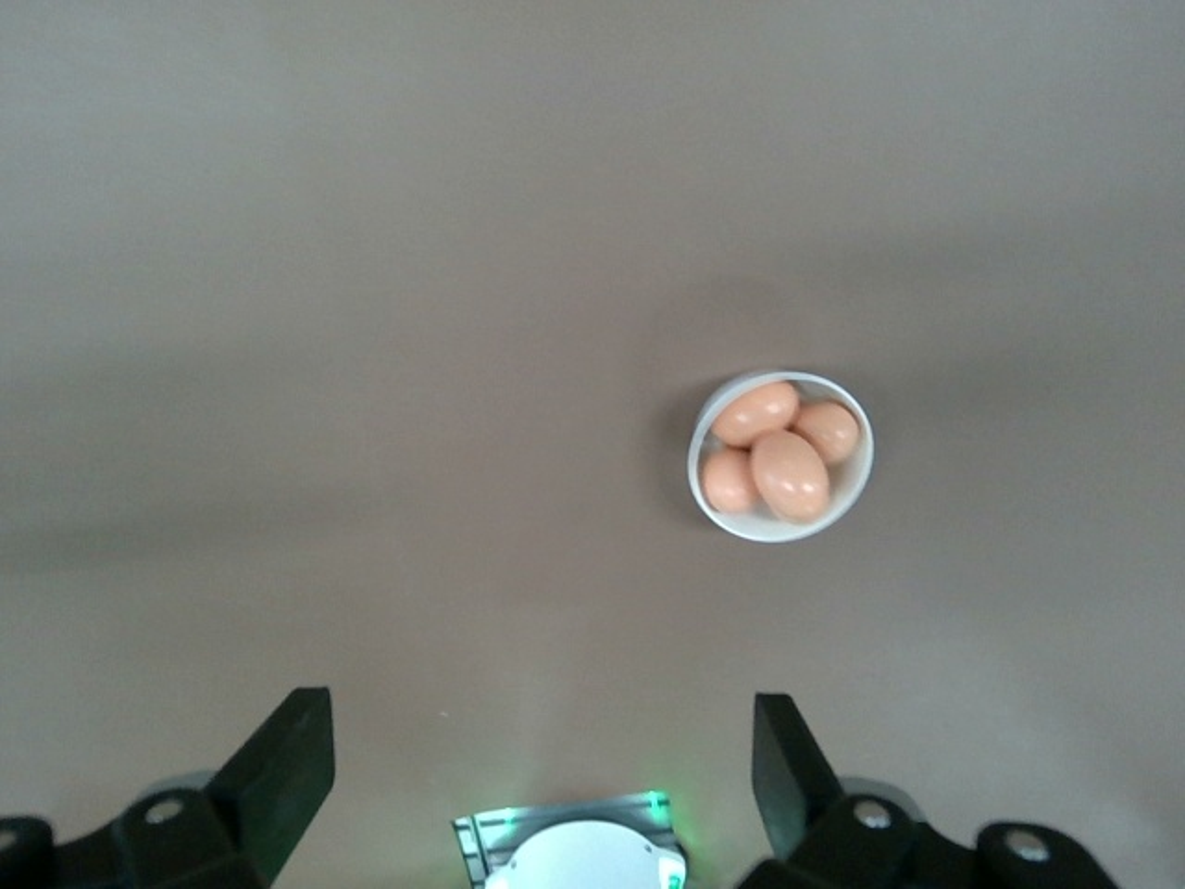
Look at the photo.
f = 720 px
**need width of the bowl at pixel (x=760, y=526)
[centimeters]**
Roughly 11.9 cm

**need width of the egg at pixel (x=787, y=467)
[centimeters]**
Roughly 4.2 cm

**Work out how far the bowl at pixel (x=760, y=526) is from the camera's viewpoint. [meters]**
Roughly 0.486 m

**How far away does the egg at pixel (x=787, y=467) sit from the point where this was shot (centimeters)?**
Roughly 43.9 cm

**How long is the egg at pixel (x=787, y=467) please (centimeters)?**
Roughly 6.1 cm

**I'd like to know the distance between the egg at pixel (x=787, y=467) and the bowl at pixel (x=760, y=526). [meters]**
Roughly 0.062 m

